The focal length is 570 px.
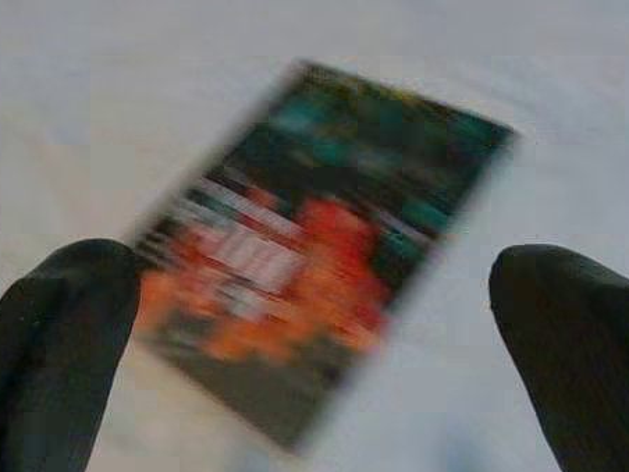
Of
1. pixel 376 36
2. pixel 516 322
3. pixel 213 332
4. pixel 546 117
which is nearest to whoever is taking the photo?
pixel 516 322

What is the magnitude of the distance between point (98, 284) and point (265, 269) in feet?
0.65

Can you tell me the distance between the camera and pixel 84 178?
0.36m

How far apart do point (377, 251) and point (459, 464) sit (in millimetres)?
98

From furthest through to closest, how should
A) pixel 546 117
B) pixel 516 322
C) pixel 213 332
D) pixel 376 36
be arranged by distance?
1. pixel 376 36
2. pixel 546 117
3. pixel 213 332
4. pixel 516 322

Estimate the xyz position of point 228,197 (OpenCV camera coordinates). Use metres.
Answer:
(-0.047, -0.021, 0.312)

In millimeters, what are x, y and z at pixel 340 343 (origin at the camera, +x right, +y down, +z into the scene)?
(11, 47, 253)

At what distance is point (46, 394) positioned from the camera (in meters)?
0.07

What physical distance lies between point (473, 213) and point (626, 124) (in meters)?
0.10

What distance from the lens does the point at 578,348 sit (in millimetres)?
80

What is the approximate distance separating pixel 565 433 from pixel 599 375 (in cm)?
1.3

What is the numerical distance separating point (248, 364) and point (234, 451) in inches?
1.44

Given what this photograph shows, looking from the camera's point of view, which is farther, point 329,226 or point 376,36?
point 376,36

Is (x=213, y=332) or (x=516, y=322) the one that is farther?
(x=213, y=332)

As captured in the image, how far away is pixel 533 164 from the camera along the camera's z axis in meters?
0.30

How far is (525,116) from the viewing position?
0.32 m

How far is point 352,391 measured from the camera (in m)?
0.24

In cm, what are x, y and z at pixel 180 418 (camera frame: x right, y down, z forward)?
(-5.8, 7.9, 24.8)

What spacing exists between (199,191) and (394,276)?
12.2cm

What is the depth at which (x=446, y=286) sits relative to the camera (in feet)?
0.86

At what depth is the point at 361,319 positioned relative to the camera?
0.26 metres

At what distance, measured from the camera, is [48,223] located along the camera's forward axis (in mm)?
339
